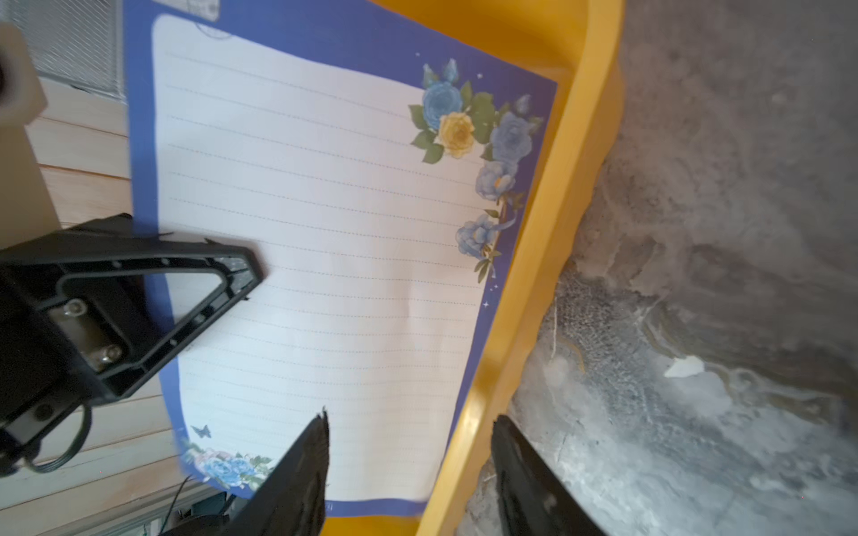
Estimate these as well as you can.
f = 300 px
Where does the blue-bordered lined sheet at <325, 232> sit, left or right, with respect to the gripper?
left
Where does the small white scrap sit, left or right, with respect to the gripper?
right
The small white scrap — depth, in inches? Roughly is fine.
4 in
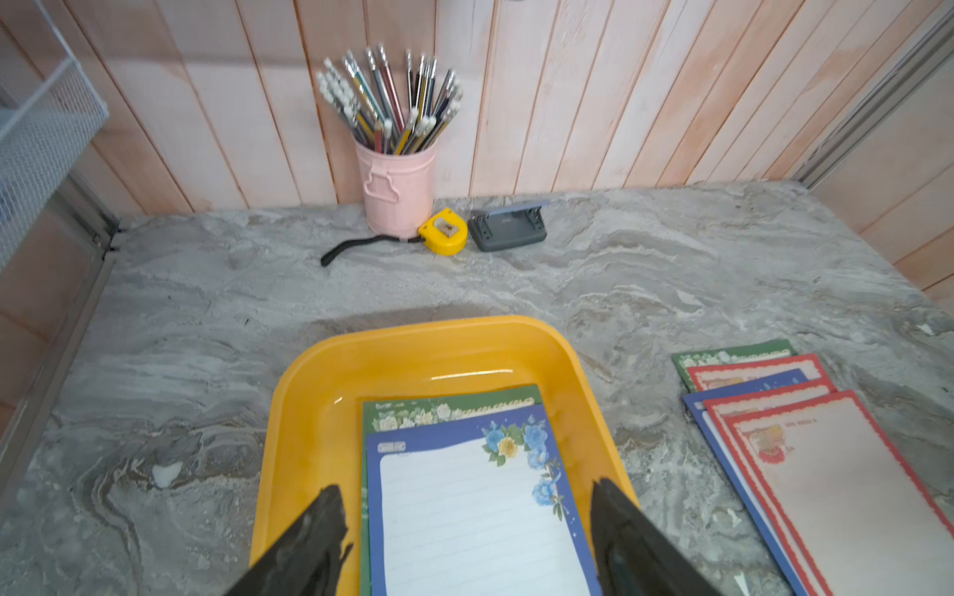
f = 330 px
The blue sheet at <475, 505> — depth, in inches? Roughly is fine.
11 in
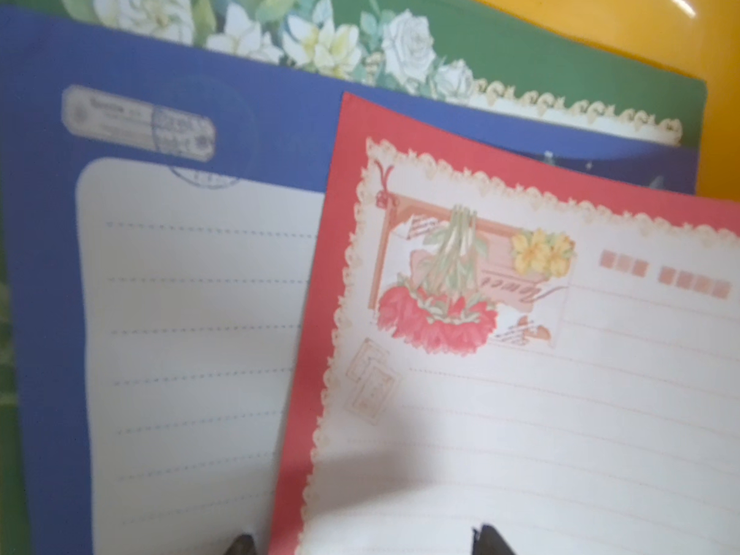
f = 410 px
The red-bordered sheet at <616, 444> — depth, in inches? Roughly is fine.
4 in
